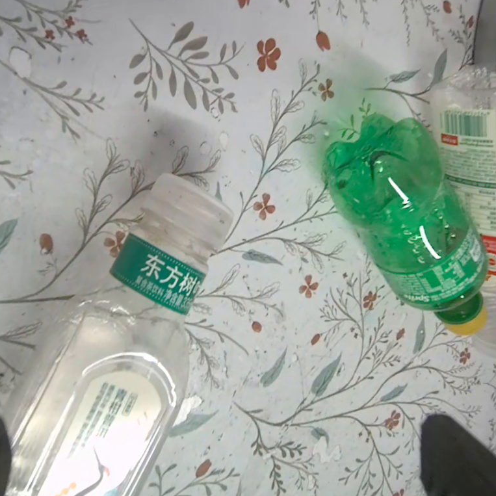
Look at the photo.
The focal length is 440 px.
Tap the green bottle at (x=394, y=196) on its right side, camera view. Does the green bottle at (x=394, y=196) end up closer or farther, relative to the white cap at (x=177, y=201)?
closer

Swinging the camera right or left would put the green bottle at (x=394, y=196) farther from the centre of view. Which is it?
left

